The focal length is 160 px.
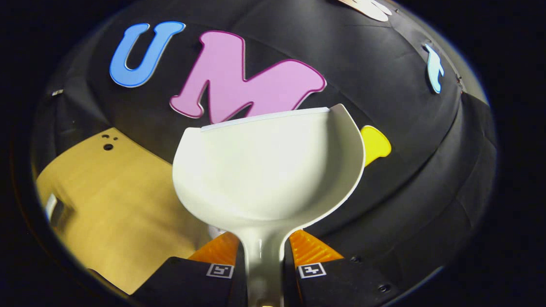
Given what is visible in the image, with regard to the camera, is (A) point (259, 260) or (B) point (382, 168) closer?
(A) point (259, 260)

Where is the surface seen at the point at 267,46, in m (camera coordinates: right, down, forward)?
(-0.008, -0.275, 0.271)

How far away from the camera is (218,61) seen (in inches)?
11.41

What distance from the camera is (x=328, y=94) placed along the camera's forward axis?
13.26 inches

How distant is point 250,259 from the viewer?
0.081 m

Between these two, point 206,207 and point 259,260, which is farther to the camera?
point 206,207

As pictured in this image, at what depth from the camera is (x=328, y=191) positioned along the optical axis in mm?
139

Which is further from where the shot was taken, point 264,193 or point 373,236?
point 373,236

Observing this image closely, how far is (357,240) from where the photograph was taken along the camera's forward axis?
0.577 m

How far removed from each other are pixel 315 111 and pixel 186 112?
1.180 feet

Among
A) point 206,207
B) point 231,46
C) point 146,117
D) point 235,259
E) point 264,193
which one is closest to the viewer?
point 235,259

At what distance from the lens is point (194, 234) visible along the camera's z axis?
346 millimetres

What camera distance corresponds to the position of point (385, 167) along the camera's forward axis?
1.467 feet

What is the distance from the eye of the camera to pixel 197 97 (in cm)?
34.6

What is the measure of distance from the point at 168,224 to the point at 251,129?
40.0cm

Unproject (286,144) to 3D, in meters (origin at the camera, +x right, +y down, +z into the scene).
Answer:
(0.015, -0.011, 0.172)

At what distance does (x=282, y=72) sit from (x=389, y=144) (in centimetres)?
40.0

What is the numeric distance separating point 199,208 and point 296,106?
12.84 inches

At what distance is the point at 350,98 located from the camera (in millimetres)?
335

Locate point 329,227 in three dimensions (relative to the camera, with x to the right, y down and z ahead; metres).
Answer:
(0.302, 0.434, 0.691)

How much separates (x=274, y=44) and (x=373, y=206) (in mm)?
782

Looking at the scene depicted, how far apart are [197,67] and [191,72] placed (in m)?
0.023

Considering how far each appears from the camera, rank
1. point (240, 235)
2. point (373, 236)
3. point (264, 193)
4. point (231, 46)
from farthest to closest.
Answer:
point (373, 236) > point (231, 46) > point (264, 193) > point (240, 235)
